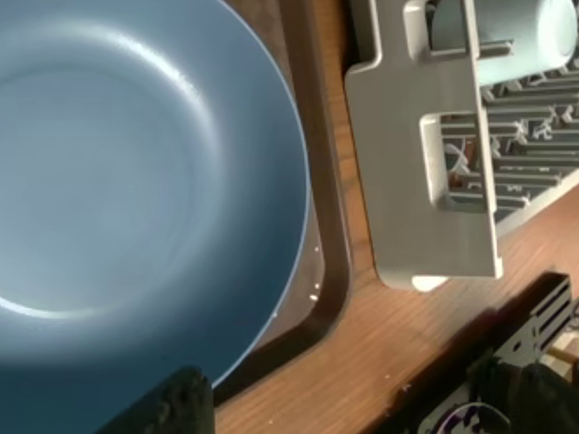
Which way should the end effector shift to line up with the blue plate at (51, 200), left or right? left
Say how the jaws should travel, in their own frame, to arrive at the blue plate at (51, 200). 0.138 meters left, 0.043 meters down, 0.158 meters forward
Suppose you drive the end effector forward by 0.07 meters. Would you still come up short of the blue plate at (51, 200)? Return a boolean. true
